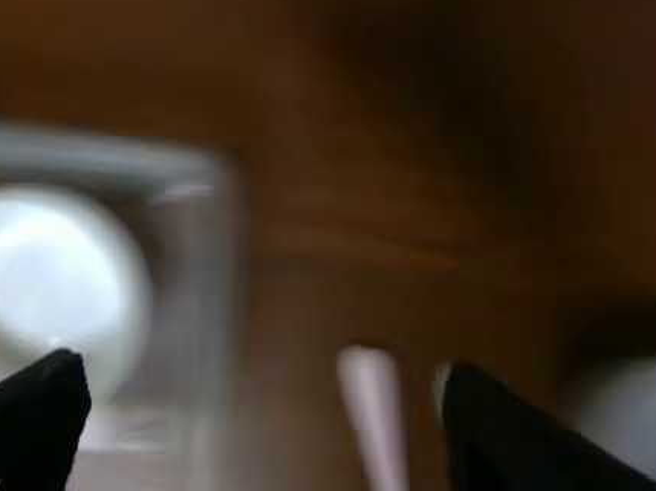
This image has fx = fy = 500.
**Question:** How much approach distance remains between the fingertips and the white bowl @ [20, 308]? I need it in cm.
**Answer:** Around 16.7 centimeters to go.

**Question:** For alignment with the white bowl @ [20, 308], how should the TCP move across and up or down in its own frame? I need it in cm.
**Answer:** It's 14.0 centimeters left and 9.9 centimeters down in the gripper's frame.

